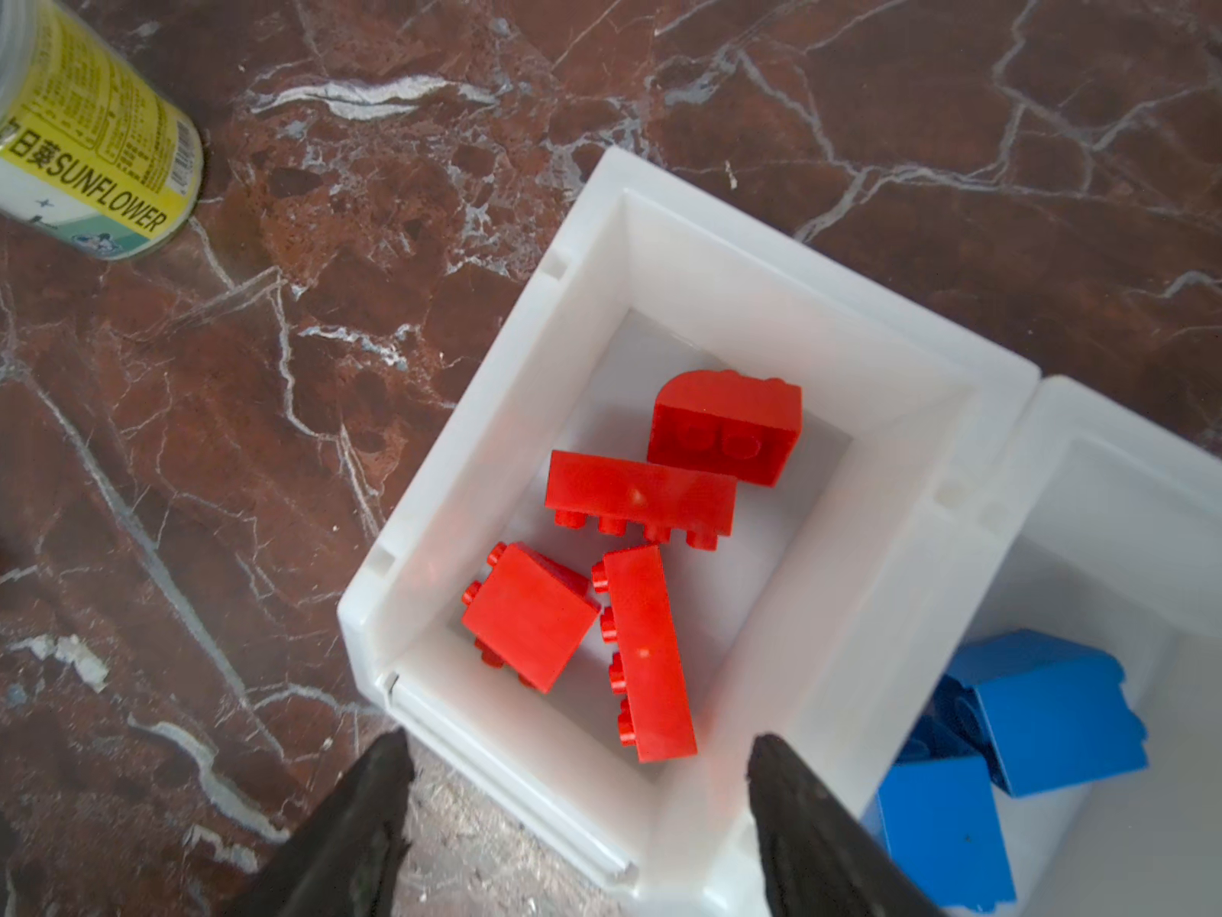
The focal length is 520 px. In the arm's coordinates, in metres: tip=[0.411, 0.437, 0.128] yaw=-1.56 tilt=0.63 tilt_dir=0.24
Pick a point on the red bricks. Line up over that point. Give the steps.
Red bricks: pixel (639, 491)
Going straight down, the gripper lands at: (608, 654)
Gap right in the image: about 0.012 m
Gap up in the image: about 0.051 m
Image right, in the arm's axes = (cos(yaw), sin(yaw)) = (cos(-1.56), sin(-1.56)) = (0.011, -1.000)
Image up, in the arm's axes = (-sin(yaw), cos(yaw)) = (1.000, 0.011)
Move = gap right * image right + gap up * image up = 0.012 * (0.011, -1.000) + 0.051 * (1.000, 0.011) = (0.051, -0.011) m
New position = tip + move = (0.411, 0.437) + (0.051, -0.011) = (0.462, 0.426) m
Distance to move = sqrt(0.051^2 + (-0.011)^2) = 0.052 m
Already lined up (within 0.02 m)? 0.052 >= 0.02, so no
